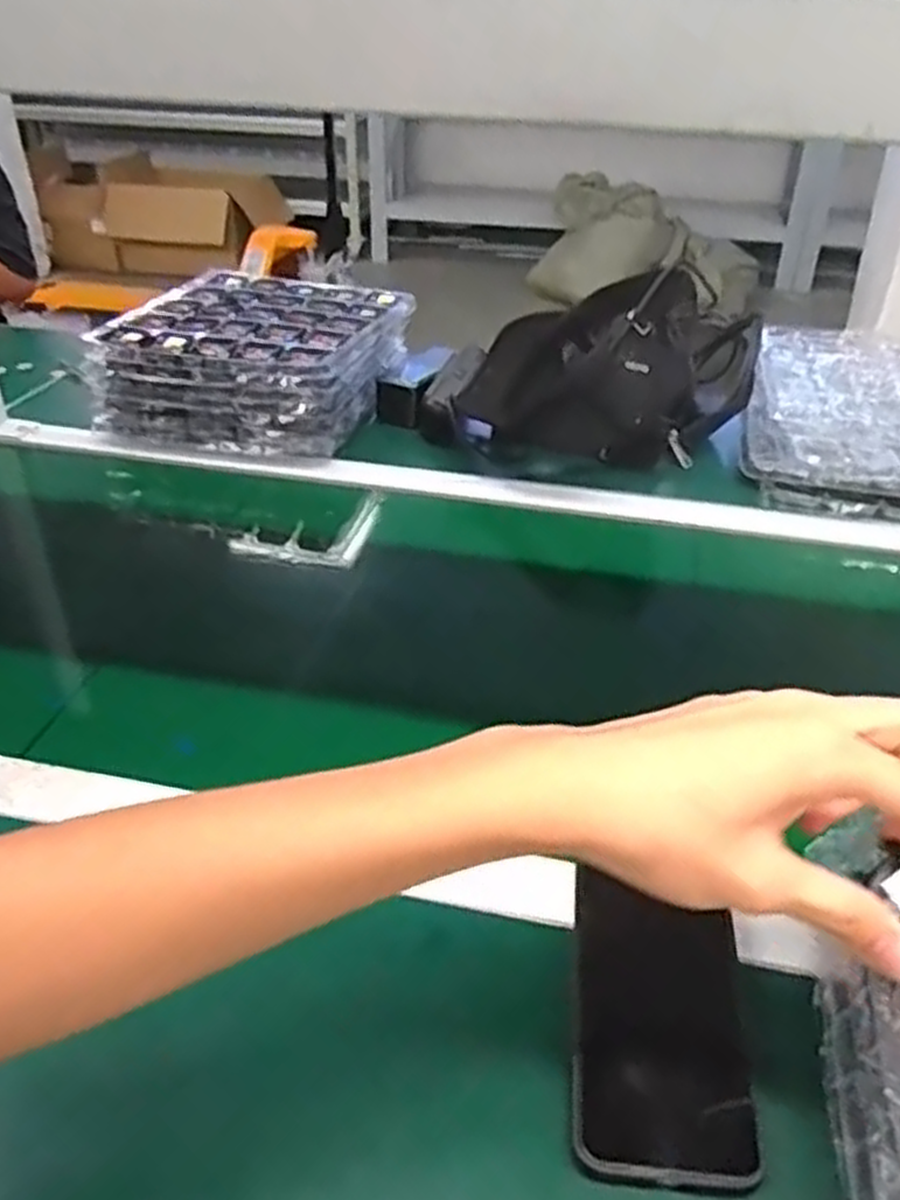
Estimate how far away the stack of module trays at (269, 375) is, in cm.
99.7
